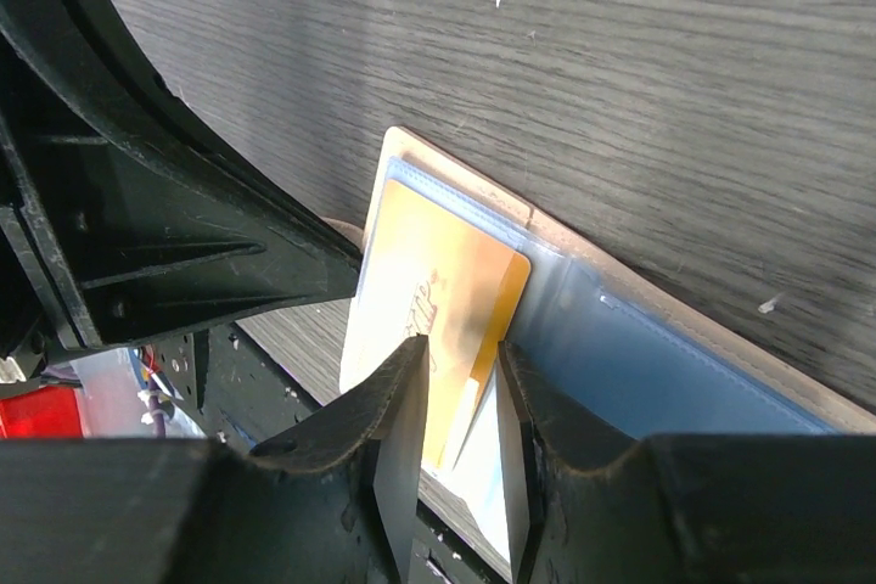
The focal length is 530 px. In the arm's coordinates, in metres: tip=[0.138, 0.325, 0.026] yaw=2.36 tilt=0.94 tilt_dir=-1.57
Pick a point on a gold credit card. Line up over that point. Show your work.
Gold credit card: pixel (444, 276)
Where the gripper would land: (471, 347)
Gap right in the picture ≈ -0.011 m
Gap up in the picture ≈ 0.020 m
Picture right, in the arm's axes = (cos(yaw), sin(yaw)) = (cos(2.36), sin(2.36)) = (-0.710, 0.704)
Picture up, in the arm's axes = (-sin(yaw), cos(yaw)) = (-0.704, -0.710)
Move = gap right · picture right + gap up · picture up = -0.011 · (-0.710, 0.704) + 0.020 · (-0.704, -0.710) = (-0.006, -0.022) m
New position = tip + move = (0.138, 0.325) + (-0.006, -0.022) = (0.132, 0.303) m
Distance to move = √((-0.006)² + (-0.022)²) = 0.023 m
Lined up to begin with (within 0.02 m)? 0.023 ≥ 0.02, so no
